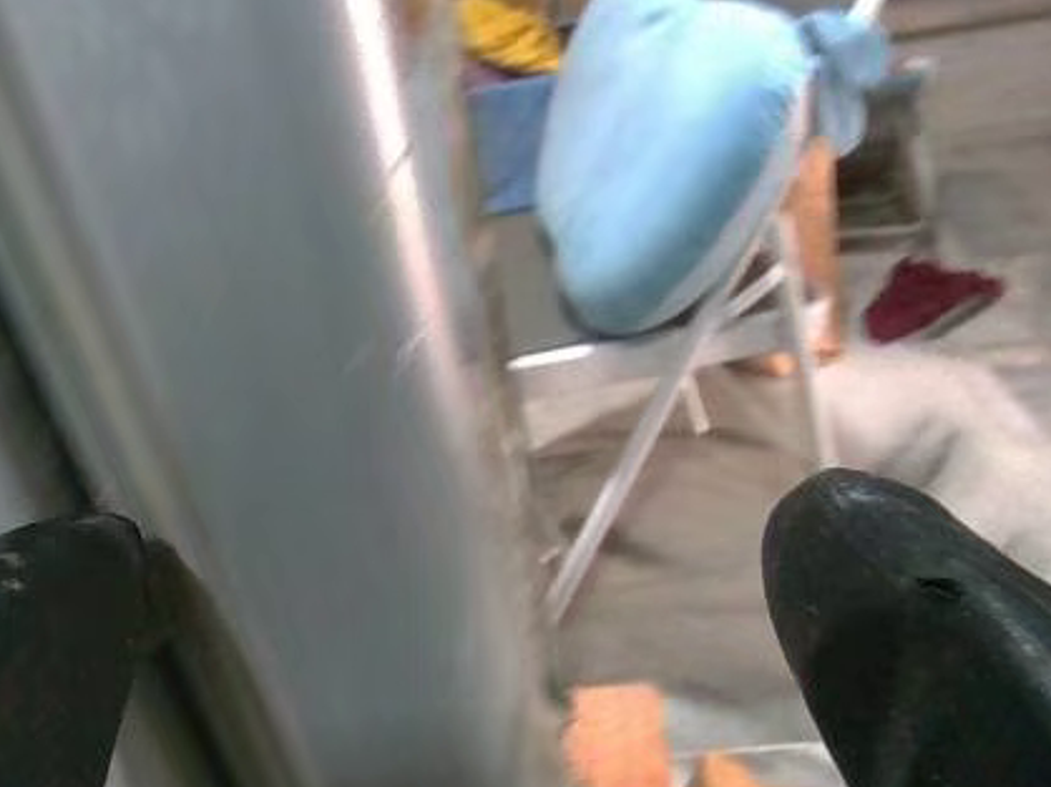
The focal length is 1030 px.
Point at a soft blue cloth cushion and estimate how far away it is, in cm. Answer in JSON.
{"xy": [667, 139], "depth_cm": 86.7}
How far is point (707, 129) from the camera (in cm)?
83.3
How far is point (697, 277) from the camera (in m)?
0.87
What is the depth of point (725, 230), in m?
0.84
